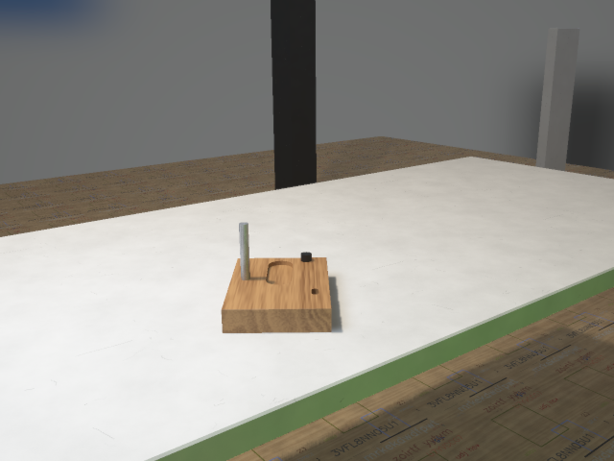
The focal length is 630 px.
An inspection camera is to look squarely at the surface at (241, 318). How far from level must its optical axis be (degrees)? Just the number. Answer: 0
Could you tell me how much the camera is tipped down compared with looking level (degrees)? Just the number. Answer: 16
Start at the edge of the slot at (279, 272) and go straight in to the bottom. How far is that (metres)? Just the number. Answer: 0.005
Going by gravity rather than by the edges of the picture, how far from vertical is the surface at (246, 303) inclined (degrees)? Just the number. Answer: 90
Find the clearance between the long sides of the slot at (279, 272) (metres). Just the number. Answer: 0.030
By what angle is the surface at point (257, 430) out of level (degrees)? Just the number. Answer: 90
